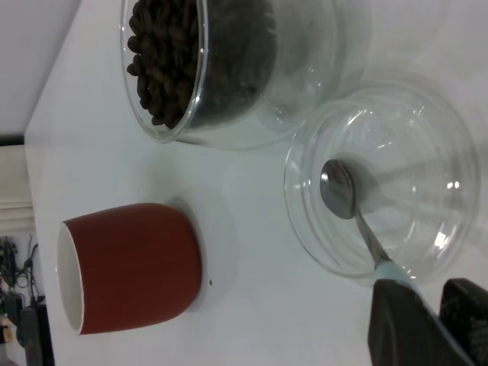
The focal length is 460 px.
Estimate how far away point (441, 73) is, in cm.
17.6
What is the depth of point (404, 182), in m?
0.19
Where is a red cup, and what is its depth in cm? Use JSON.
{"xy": [130, 264], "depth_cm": 31.1}
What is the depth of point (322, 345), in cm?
24.5
